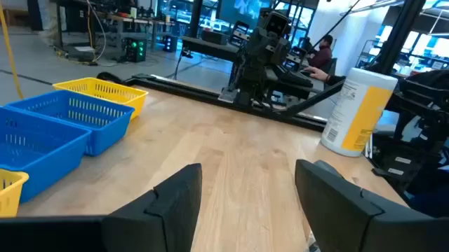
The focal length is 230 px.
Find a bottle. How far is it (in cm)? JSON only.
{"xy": [368, 86], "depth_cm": 52.1}
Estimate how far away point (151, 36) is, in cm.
559.6
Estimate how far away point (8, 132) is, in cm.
32.8
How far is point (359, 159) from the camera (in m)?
0.583
